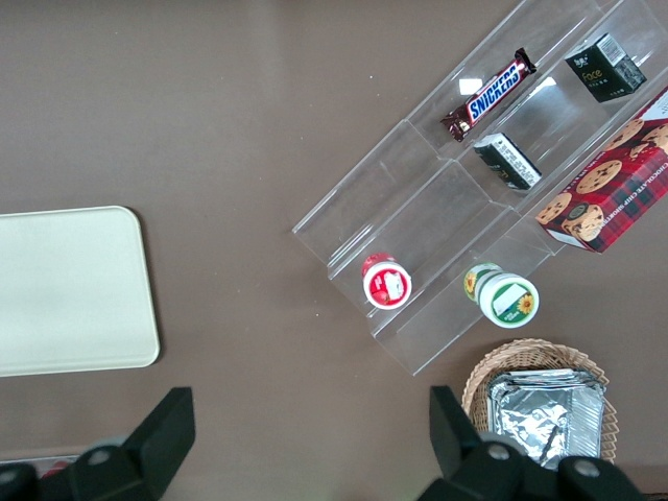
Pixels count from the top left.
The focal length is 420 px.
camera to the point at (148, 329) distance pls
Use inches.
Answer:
about 25.6 inches
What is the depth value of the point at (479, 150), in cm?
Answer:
about 49.5 centimetres
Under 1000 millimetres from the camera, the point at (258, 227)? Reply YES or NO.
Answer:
YES
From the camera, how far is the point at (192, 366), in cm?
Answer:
about 66.3 centimetres
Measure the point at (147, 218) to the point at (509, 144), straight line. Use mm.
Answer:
about 508 millimetres
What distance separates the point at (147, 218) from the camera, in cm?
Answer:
about 62.3 centimetres
